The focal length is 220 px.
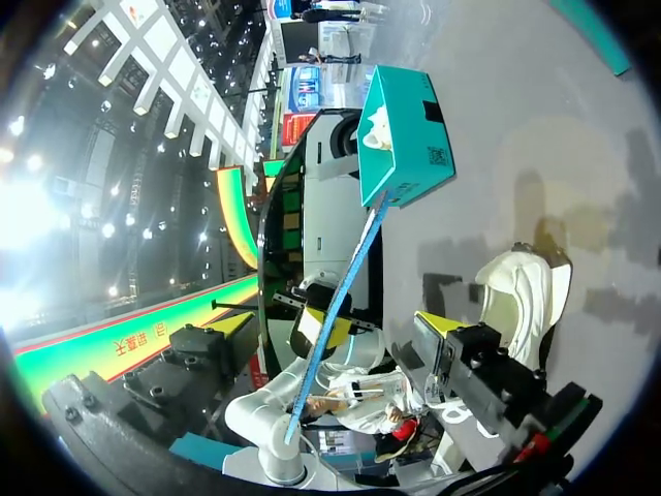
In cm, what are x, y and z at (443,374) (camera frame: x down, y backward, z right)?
(5.9, -7.2, 4.7)

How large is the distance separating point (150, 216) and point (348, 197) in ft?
15.178

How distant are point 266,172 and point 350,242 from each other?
4661 mm

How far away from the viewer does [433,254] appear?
1.714 ft

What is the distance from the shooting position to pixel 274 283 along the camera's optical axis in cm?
278.2

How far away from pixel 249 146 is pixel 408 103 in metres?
7.417

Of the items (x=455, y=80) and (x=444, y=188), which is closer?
(x=455, y=80)

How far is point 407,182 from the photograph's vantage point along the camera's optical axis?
46.5 cm

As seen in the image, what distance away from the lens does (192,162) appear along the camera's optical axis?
5.023 metres

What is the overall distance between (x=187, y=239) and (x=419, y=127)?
6.361m

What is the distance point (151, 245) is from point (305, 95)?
20.189ft

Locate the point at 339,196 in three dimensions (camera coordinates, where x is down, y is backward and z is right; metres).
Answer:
(-0.518, -2.740, 0.048)

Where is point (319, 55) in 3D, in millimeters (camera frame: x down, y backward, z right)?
(-4732, -4217, -410)

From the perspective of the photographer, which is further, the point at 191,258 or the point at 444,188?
the point at 191,258

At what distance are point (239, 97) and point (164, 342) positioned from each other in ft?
25.512

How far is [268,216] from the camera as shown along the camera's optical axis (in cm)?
278.6

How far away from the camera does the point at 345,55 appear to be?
14.033 feet

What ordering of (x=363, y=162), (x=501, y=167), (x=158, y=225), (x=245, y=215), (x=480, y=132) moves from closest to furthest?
(x=501, y=167) → (x=480, y=132) → (x=363, y=162) → (x=158, y=225) → (x=245, y=215)

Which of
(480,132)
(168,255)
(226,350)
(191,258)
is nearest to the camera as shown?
(226,350)

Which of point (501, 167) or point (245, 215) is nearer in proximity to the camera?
point (501, 167)

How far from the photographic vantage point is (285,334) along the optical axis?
2.578 meters

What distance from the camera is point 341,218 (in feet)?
8.929

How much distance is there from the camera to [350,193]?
2.760 m
